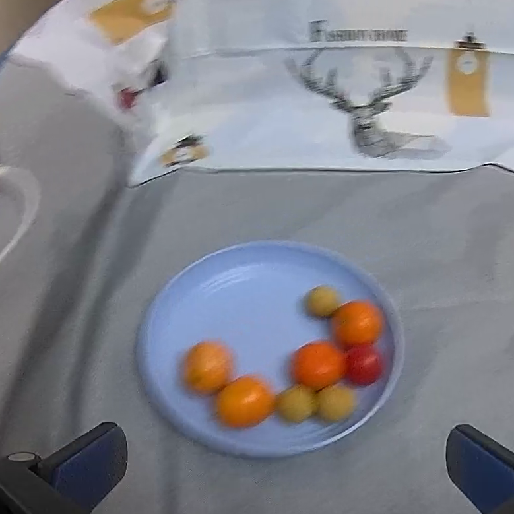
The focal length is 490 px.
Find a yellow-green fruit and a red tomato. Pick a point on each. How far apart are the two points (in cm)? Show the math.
Yellow-green fruit: pixel (297, 401), depth: about 33.9 cm
Red tomato: pixel (363, 359), depth: about 35.4 cm
Difference in the image plane: about 5.6 cm
Depth difference = 35.4 - 33.9 = 1.5 cm
Total distance = sqrt(difference in the image plane^2 + depth difference^2) = sqrt(5.6^2 + 1.5^2) = 5.8 cm
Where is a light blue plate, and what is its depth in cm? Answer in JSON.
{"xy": [242, 297], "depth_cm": 41.1}
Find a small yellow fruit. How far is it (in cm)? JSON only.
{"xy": [322, 300], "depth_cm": 39.7}
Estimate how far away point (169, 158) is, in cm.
56.8
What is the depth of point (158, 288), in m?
0.41
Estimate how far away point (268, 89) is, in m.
0.62
